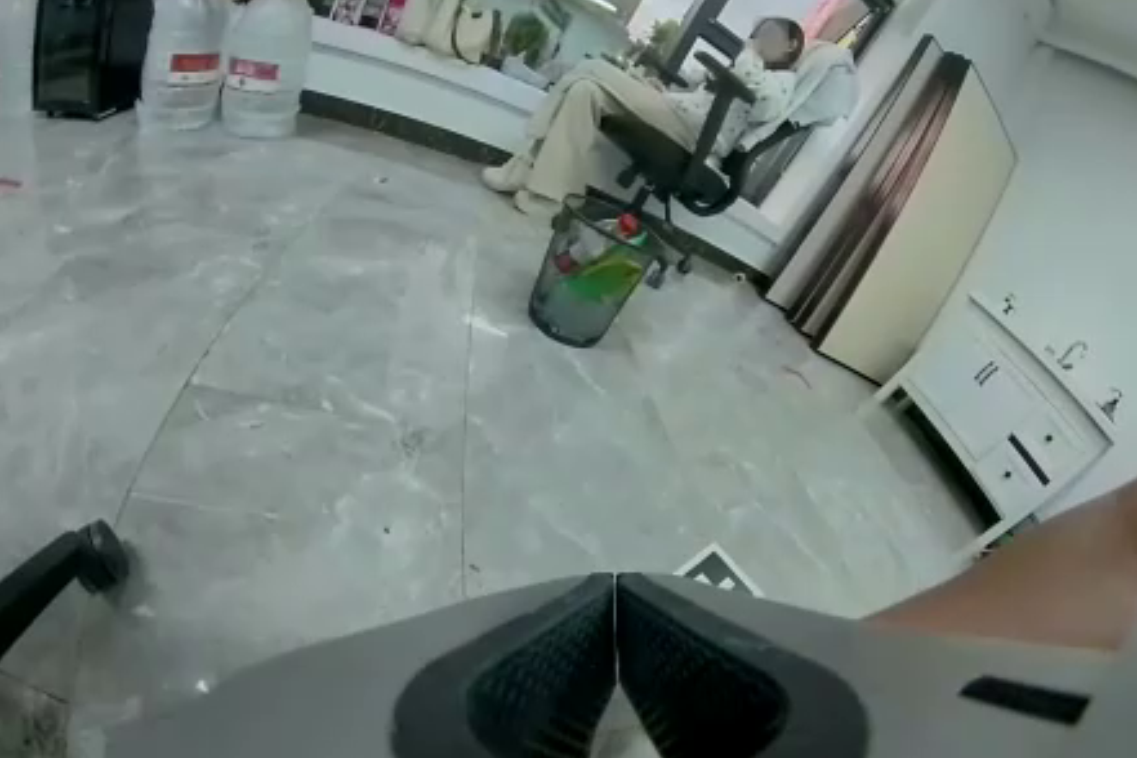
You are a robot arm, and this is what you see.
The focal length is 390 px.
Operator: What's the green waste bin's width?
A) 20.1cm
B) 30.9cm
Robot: A
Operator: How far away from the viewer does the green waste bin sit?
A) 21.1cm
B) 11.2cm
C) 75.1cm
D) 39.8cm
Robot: C
